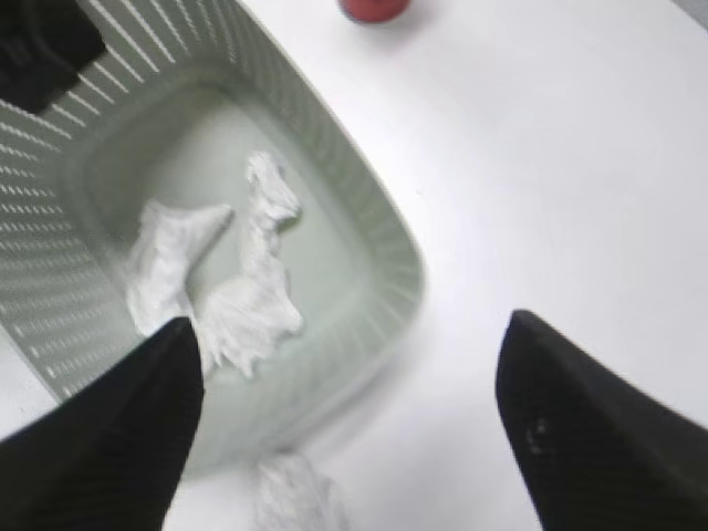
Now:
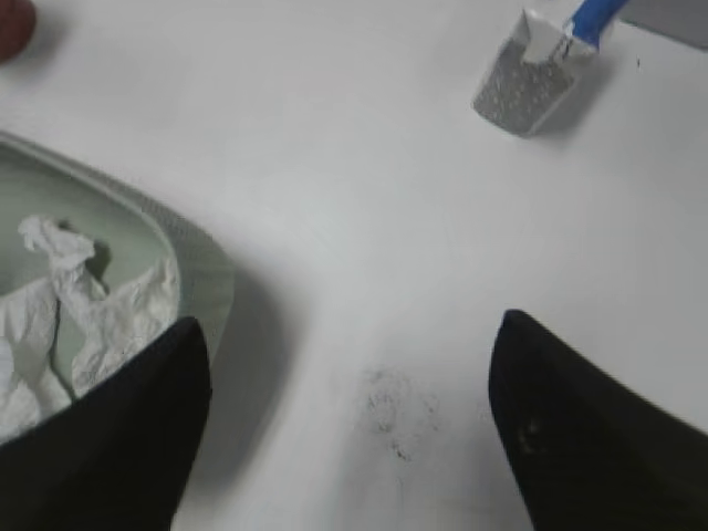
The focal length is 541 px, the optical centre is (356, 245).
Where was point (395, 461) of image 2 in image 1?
hidden
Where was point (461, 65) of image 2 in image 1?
out of view
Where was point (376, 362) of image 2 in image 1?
hidden
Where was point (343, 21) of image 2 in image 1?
[682, 95]
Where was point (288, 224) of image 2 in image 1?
[575, 247]
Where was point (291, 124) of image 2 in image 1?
[606, 163]
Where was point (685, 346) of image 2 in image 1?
out of view
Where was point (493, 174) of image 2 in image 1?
out of view
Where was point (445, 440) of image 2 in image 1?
hidden
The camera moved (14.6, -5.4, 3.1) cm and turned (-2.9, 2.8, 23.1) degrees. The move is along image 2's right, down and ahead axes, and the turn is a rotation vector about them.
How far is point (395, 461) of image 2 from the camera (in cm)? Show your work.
In image 1: hidden, so can't triangulate
Depth ~ 29.0 cm
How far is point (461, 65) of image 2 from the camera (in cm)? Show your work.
In image 1: out of view, so can't triangulate
Depth ~ 32.1 cm
